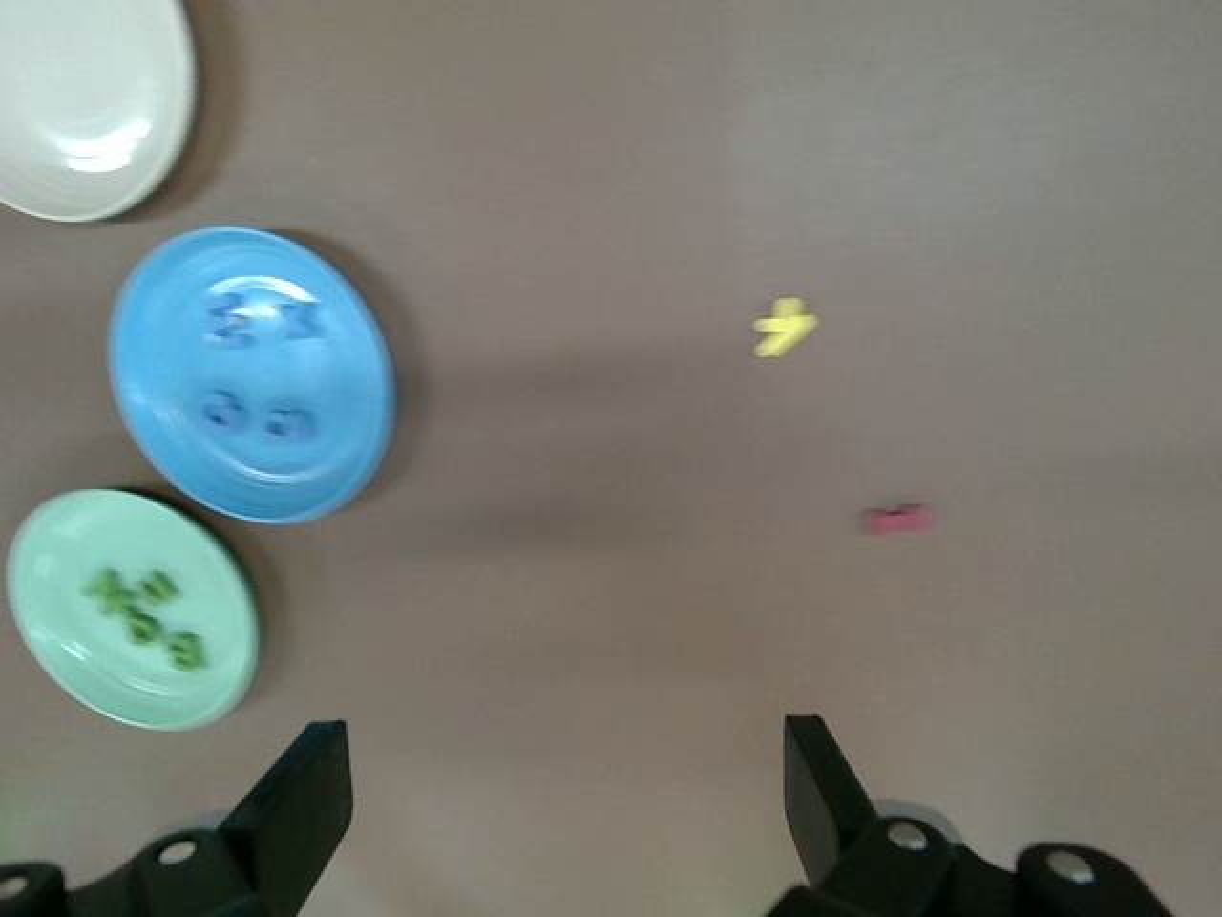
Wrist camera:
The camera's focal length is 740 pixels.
Would a 400 millimeters slot accommodate the blue plate widthwise? Write 1 for yes and 0 for no. 1
